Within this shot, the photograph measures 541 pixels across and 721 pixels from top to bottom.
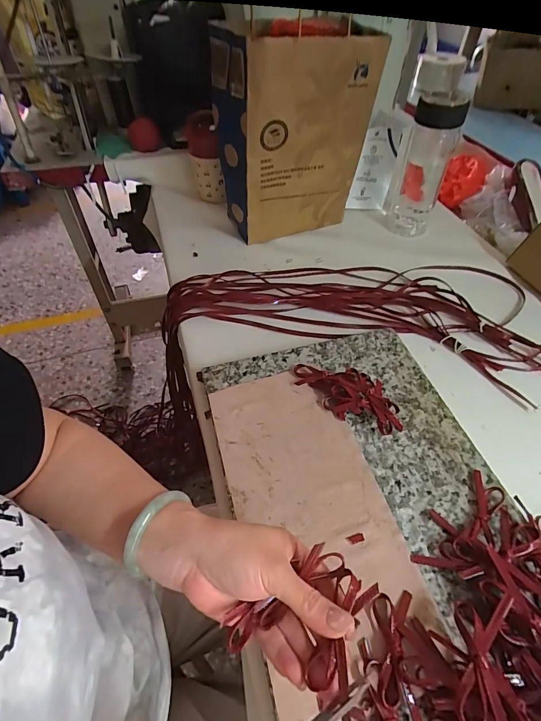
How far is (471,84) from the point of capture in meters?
1.256

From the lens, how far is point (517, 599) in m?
0.295

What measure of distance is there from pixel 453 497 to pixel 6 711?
37.5 cm

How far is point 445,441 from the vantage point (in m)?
0.419

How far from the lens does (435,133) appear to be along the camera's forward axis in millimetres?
609

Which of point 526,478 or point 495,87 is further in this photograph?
point 495,87

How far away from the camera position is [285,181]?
2.092 ft

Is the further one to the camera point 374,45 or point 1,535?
point 374,45

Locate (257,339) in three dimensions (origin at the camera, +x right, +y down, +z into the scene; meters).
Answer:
(-0.020, -0.032, 0.563)

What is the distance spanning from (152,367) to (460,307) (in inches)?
46.03

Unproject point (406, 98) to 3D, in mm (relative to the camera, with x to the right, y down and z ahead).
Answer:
(412, -794, 1108)

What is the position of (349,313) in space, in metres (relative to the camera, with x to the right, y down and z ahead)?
(0.125, -0.074, 0.580)

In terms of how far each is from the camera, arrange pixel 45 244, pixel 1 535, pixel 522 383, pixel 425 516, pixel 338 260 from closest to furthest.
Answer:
pixel 1 535 < pixel 425 516 < pixel 522 383 < pixel 338 260 < pixel 45 244

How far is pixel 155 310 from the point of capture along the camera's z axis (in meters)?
1.303

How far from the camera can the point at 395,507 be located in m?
0.371

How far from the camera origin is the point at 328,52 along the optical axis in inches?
21.18

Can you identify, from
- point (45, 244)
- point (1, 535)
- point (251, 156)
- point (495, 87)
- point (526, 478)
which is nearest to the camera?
point (1, 535)

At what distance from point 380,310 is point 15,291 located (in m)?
1.720

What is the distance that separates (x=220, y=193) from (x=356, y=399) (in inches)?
23.56

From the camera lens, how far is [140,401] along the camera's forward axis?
132.5cm

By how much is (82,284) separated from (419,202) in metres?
1.538

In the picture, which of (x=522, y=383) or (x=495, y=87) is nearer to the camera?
(x=522, y=383)
